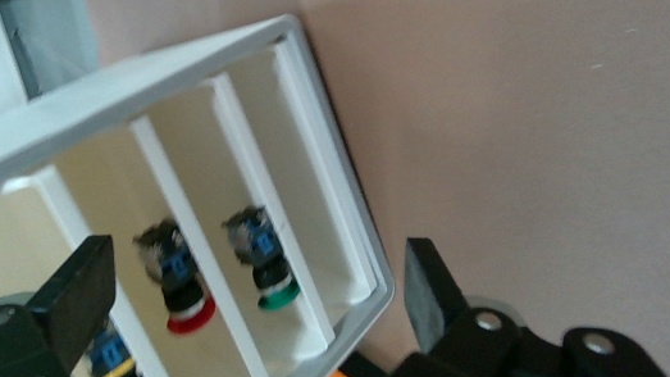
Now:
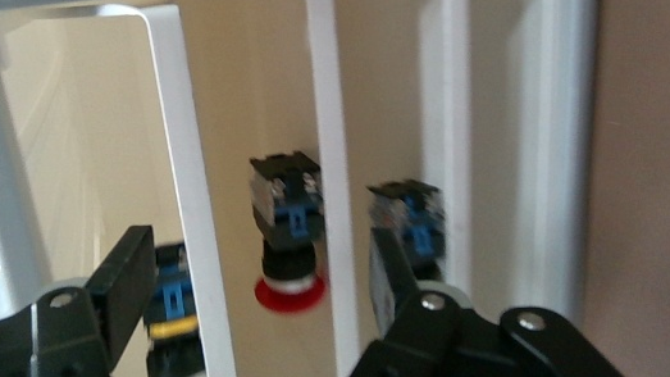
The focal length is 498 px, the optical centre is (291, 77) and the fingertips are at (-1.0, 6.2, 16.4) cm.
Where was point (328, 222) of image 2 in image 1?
[197, 257]
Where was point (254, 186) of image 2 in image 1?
[141, 255]
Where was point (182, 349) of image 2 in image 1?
out of view
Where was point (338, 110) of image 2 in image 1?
[177, 186]
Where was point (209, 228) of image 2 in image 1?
[122, 298]
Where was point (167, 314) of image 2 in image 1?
[109, 366]
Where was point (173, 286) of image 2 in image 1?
[108, 346]
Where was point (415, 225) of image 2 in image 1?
[258, 235]
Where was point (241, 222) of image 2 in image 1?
[142, 285]
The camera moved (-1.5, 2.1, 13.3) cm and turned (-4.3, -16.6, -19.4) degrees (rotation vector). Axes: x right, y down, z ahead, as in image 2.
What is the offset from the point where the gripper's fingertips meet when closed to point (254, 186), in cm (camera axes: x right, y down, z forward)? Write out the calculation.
Match in image 1: (141, 255)
Lens distortion: small, but the shift is too small to rely on once the turn is undone
Estimated depth ≈ 25.6 cm
Right of the camera = (x - centre x) × depth / focal length = (254 - 291) × 25.6 / 498 = -1.9 cm
Down from the camera = (y - centre y) × depth / focal length = (186 - 77) × 25.6 / 498 = 5.6 cm
Offset = (right, down, depth) - fingertips = (-1.9, 5.6, 25.6) - (-1.0, 6.2, 16.4) = (-0.9, -0.6, 9.2) cm
Between the fingers? no
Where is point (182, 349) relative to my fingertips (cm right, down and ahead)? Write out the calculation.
Match in image 1: out of view, so can't triangulate
Estimated depth ≈ 22.9 cm
Right of the camera = (x - centre x) × depth / focal length = (182 - 291) × 22.9 / 498 = -5.0 cm
Down from the camera = (y - centre y) × depth / focal length = (349 - 77) × 22.9 / 498 = 12.5 cm
Offset = (right, down, depth) - fingertips = (-5.0, 12.5, 22.9) - (-1.0, 6.2, 16.4) = (-4.0, 6.3, 6.5) cm
Between the fingers? no
